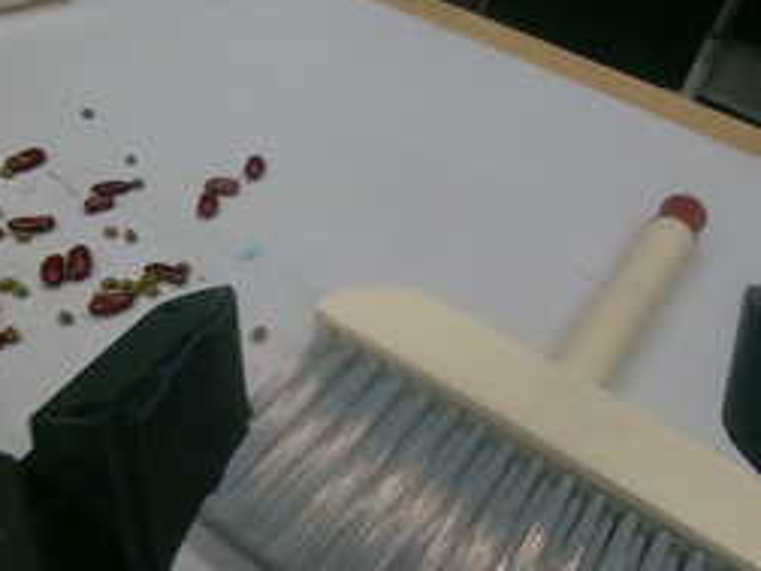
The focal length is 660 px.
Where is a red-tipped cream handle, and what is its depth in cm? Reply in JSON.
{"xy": [602, 339], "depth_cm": 24.4}
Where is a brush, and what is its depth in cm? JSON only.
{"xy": [502, 524], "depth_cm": 17.2}
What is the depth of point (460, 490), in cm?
17.8
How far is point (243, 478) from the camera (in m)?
0.176
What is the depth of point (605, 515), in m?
0.179
